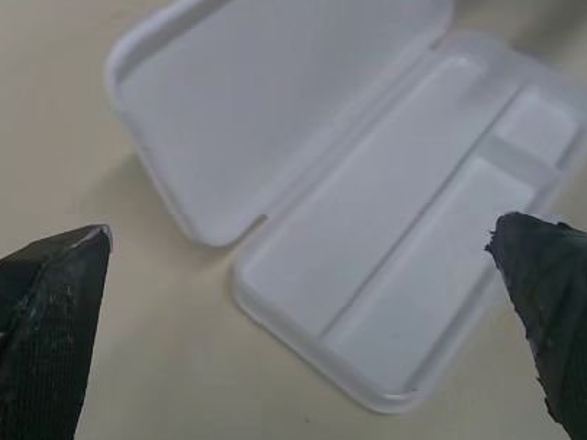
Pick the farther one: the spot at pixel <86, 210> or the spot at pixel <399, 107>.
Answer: the spot at pixel <399, 107>
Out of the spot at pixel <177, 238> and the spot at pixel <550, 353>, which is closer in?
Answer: the spot at pixel <550, 353>
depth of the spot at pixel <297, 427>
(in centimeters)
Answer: 20.6 cm
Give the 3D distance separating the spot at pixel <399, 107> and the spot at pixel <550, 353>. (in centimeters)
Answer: 21.9 cm
